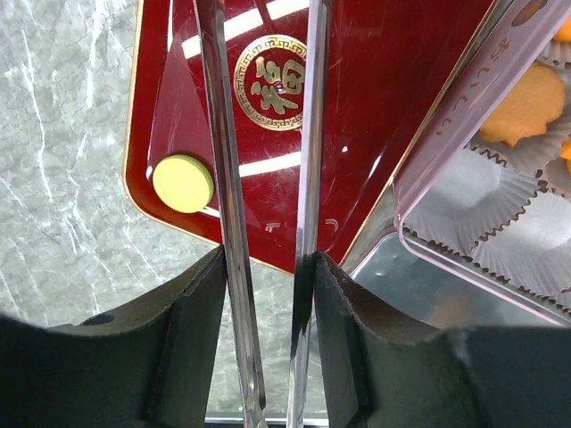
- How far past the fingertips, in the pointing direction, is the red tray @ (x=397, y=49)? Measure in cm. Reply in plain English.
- The forward offset of the red tray @ (x=397, y=49) from the gripper's fingertips along the tool axis is 11.0 centimetres.
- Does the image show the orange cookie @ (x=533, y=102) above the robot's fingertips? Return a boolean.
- True.
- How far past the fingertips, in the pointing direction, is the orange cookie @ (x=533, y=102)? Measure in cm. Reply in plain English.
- The forward offset of the orange cookie @ (x=533, y=102) from the gripper's fingertips along the tool axis is 7.3 centimetres.
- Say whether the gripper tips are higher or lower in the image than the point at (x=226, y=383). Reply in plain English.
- The gripper tips are higher in the image.
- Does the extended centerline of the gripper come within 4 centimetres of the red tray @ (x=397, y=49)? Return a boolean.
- False
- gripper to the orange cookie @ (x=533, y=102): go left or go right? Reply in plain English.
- Relative to the gripper, the orange cookie @ (x=533, y=102) is on the right.
